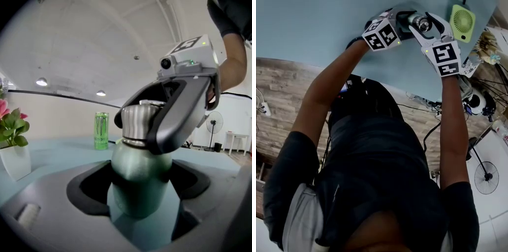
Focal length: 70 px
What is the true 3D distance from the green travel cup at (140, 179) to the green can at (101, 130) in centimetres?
23.1
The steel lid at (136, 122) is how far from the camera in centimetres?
7.6
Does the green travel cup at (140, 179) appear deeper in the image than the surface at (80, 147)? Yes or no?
No
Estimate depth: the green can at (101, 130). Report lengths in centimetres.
27.2
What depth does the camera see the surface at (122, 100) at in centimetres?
471.8
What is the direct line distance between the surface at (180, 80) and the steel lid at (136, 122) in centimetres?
7.2
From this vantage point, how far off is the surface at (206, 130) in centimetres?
192.3
